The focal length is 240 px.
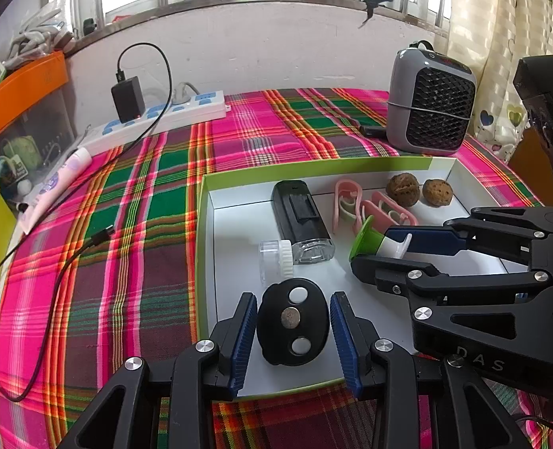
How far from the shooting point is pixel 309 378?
0.353ft

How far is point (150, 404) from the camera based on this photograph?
5.6 centimetres

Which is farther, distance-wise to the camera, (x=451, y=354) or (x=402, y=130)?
(x=402, y=130)

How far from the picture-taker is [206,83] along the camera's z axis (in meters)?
0.44

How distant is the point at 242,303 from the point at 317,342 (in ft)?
0.13

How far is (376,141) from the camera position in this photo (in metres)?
0.27

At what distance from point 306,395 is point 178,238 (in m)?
0.14

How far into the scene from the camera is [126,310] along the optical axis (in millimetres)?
135

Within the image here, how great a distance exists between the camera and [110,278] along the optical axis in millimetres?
152

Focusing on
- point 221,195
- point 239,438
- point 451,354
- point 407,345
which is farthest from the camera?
point 221,195

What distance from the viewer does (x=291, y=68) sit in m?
0.46

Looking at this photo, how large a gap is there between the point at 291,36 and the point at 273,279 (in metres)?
0.51

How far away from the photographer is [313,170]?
7.21 inches

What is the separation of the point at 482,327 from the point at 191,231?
0.615 ft

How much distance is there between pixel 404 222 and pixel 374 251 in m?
0.05

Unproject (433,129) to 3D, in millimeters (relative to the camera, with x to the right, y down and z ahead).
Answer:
(176, -112, 221)

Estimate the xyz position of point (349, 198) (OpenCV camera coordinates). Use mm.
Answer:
(55, -20, 178)

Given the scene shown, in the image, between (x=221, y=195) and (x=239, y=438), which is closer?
(x=239, y=438)

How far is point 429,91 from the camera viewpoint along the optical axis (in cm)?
19.3

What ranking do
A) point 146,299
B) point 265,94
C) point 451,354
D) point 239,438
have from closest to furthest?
point 451,354 < point 239,438 < point 146,299 < point 265,94

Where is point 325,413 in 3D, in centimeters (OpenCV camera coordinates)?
(2.3, 9.6, 9.5)

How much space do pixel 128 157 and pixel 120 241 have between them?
6.09 inches
